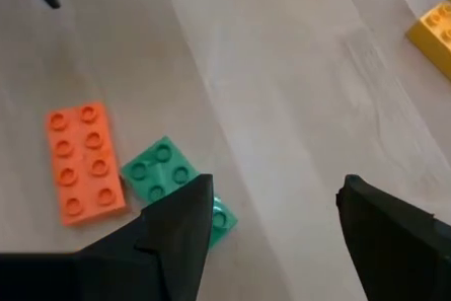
Is the orange block at [82, 163]'s width under 7 cm?
Answer:
Yep.
Give me the depth of the green block at [164, 176]. No need to be exact.
Answer:
About 18 cm.
depth from camera for the orange block at [82, 163]
No need to be exact.
Answer:
About 18 cm.
